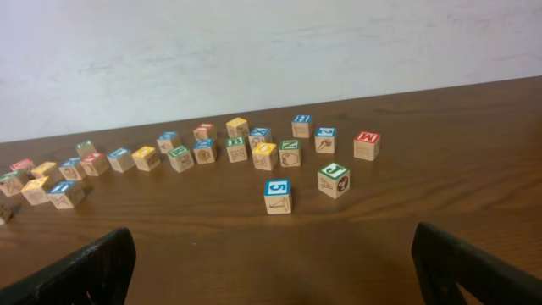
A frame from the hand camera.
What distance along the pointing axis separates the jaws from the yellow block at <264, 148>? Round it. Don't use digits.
thirty-one centimetres
